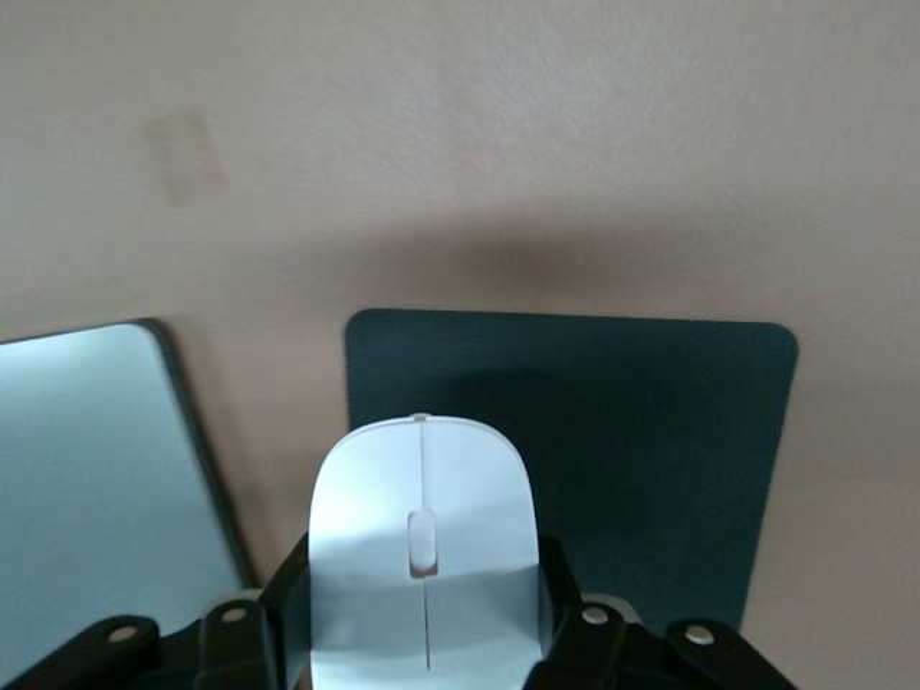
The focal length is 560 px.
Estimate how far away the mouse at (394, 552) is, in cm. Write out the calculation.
Actual size ≈ 5.8 cm
Edges: (308, 554), (538, 550)
Size in pixels = √((538 - 308)² + (554 - 550)²) = 230 px
Distance from the camera = focal length × actual size / size in pixels = 560 × 5.8 / 230 = 14.1 cm
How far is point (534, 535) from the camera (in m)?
0.142
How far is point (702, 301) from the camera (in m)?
0.194
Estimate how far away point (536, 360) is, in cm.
20.4
